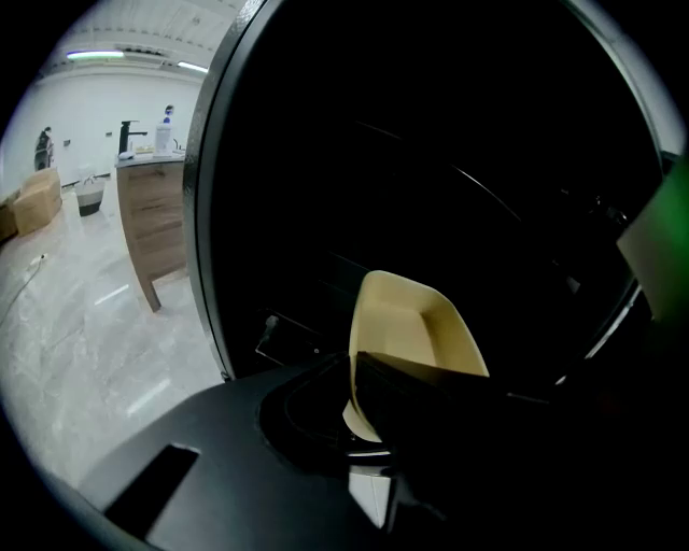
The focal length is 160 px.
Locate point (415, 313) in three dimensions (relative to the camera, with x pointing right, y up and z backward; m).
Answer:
(0.085, -0.048, -0.187)

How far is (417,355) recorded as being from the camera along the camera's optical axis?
0.15 meters

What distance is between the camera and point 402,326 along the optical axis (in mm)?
169

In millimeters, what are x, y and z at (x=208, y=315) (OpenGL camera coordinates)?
(-123, -37, -117)

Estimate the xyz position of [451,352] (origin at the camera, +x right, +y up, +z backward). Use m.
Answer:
(0.107, -0.079, -0.138)

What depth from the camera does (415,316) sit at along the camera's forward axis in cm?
18.4

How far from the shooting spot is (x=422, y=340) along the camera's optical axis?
0.16 metres

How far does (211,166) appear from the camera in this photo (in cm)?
6.0

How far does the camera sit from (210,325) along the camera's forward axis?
0.12m

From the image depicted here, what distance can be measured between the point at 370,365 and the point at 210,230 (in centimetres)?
12.1

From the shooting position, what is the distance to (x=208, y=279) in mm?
94

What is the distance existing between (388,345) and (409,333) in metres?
0.03

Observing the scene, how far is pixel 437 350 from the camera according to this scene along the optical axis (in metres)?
0.15

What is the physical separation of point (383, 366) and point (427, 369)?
0.077 feet

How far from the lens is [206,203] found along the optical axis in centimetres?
6.8
